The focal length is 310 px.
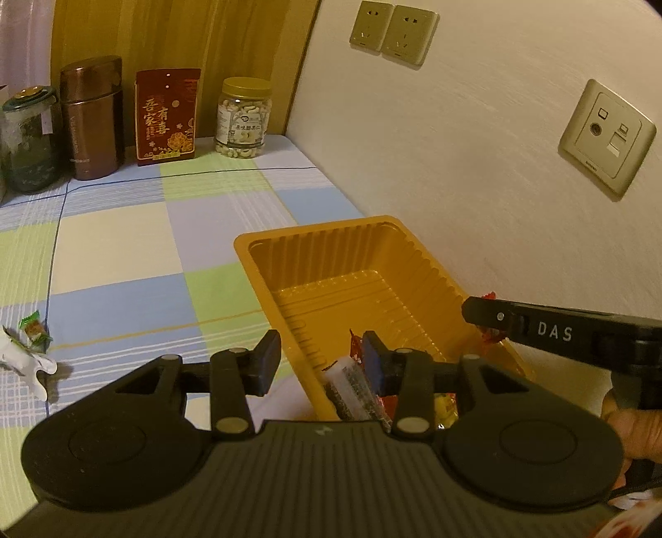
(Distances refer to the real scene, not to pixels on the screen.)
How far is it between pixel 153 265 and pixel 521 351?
44.2 centimetres

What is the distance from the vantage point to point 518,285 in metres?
0.299

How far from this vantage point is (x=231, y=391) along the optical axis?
0.245 feet

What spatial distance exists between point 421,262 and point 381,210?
14.3 cm

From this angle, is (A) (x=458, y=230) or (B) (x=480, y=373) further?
(A) (x=458, y=230)

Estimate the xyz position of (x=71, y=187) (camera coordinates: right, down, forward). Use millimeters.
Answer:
(-409, -122, 372)

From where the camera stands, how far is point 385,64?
39.0 centimetres

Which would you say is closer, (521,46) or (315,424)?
(315,424)

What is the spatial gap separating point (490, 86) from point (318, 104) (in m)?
0.357

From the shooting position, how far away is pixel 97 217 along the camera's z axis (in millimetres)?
346

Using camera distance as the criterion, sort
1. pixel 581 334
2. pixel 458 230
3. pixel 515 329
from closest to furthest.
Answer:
pixel 581 334
pixel 515 329
pixel 458 230

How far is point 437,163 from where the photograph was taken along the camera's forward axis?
0.364 meters

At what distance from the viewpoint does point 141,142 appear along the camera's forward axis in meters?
0.422

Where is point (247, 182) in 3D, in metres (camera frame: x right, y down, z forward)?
(-0.123, -0.130, 0.487)

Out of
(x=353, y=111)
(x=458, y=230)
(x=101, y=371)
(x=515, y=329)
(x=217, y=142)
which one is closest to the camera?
(x=515, y=329)

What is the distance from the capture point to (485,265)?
333mm

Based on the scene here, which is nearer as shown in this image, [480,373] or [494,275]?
[480,373]

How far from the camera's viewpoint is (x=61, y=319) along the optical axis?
0.233 metres

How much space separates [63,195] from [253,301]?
1.213 feet

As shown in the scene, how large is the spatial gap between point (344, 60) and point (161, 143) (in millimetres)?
346

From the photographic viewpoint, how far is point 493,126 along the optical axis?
285 mm

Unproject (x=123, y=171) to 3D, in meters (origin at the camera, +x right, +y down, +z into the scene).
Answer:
(-0.336, -0.153, 0.432)

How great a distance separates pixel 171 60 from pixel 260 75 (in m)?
0.184
